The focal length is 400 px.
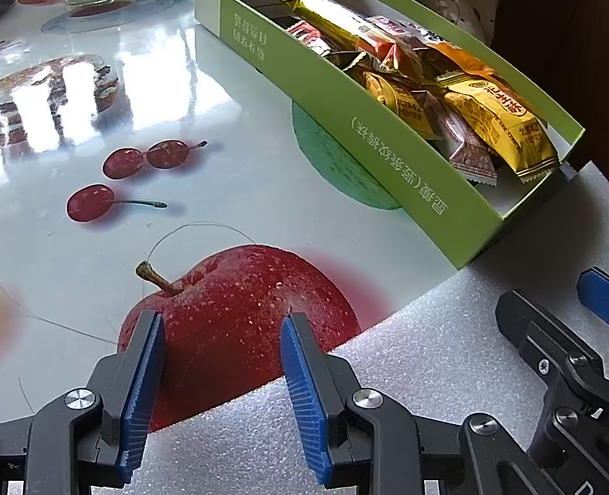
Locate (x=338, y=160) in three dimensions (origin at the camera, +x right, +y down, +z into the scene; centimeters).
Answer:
(1.7, -4.1, 18.7)

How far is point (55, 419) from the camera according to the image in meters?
0.06

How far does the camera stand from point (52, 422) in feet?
0.20

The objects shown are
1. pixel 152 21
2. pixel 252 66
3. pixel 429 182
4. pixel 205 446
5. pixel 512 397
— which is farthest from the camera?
pixel 152 21

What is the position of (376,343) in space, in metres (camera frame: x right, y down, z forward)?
(0.025, 0.033, 0.132)

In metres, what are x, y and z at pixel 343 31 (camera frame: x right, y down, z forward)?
(0.028, -0.127, 0.212)

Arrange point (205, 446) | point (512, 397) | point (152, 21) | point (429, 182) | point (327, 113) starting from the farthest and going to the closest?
point (152, 21) > point (327, 113) > point (429, 182) > point (512, 397) > point (205, 446)

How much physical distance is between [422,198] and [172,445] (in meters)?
0.13

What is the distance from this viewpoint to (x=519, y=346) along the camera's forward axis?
0.433 feet

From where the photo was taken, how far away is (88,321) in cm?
11.8

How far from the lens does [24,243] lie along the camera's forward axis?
0.13 metres

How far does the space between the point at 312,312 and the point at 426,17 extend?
250 millimetres

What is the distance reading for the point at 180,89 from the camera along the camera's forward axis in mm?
197

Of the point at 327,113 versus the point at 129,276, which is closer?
the point at 129,276

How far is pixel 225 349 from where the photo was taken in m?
0.13

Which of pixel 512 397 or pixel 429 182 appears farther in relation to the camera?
pixel 429 182

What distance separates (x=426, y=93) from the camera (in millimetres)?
195

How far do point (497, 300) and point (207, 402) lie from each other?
0.12m

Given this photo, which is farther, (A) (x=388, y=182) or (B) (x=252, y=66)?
(B) (x=252, y=66)

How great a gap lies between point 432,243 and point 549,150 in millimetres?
80

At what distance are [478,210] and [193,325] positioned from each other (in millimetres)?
113

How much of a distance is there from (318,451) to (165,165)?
13.5cm

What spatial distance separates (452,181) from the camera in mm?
147
